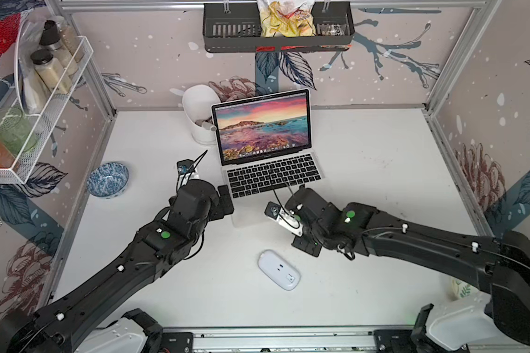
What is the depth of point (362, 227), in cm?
56.8
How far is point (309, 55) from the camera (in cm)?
114.4
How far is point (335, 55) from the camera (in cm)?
114.5
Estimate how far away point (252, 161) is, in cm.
107.0
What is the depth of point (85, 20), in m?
1.005
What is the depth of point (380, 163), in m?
1.087
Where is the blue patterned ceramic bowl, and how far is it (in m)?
(109, 179), 1.033 m
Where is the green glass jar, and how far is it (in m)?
(19, 134), 0.678 m
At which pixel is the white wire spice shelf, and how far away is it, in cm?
(49, 57), 76.7 cm
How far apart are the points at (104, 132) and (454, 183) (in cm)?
119.6
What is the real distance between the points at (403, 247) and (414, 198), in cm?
54.5
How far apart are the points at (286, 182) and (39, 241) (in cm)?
68.8
